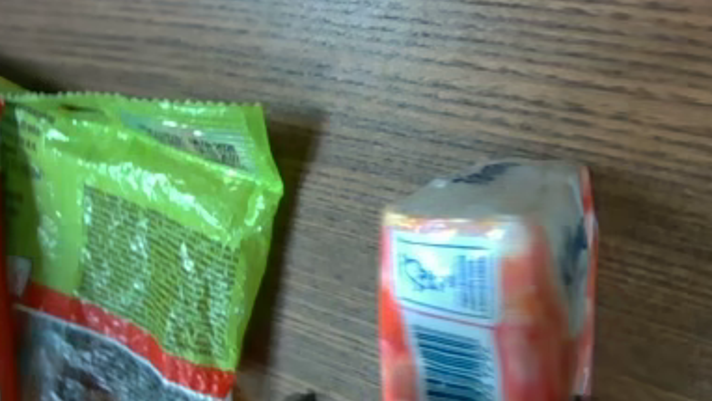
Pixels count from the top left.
The actual distance between the point at (x=384, y=92) and the point at (x=634, y=103) is close to 5.8 centimetres.
The point at (x=532, y=68) appears at a camera distance of 12.4 centimetres.
From where the picture was taken, the point at (x=496, y=129) is about 13.1 centimetres away.
Going straight from the point at (x=532, y=68) to the point at (x=258, y=295) covers 10.2 centimetres.
Relative to the camera, the point at (x=258, y=295) sits at a depth of 18.0 centimetres.
Looking through the camera, the point at (x=681, y=45) is about 10.8 centimetres away.
